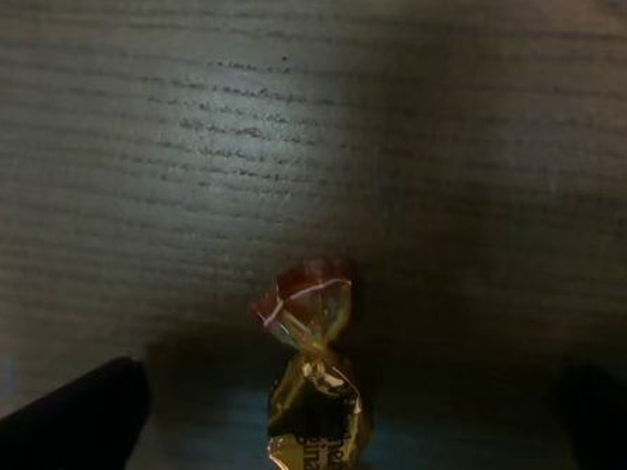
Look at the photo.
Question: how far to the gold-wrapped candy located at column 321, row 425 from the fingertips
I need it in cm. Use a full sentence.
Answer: Measured from the fingertips, the gold-wrapped candy located at column 321, row 425 is 1.7 cm away.

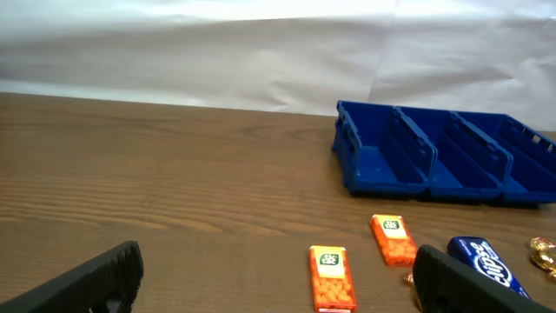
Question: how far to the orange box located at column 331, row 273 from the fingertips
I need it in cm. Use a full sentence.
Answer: Measured from the fingertips, the orange box located at column 331, row 273 is 19.9 cm away.

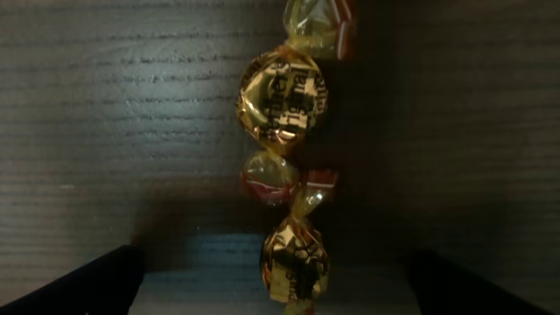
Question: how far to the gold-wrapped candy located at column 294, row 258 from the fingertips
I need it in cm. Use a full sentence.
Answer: Measured from the fingertips, the gold-wrapped candy located at column 294, row 258 is 2.0 cm away.

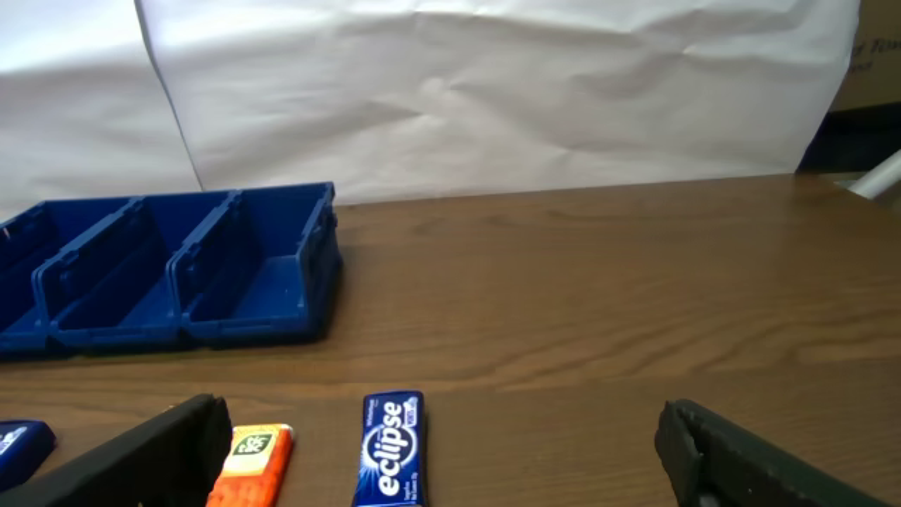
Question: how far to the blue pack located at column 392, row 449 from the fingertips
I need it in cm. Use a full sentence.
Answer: Measured from the fingertips, the blue pack located at column 392, row 449 is 18.2 cm away.

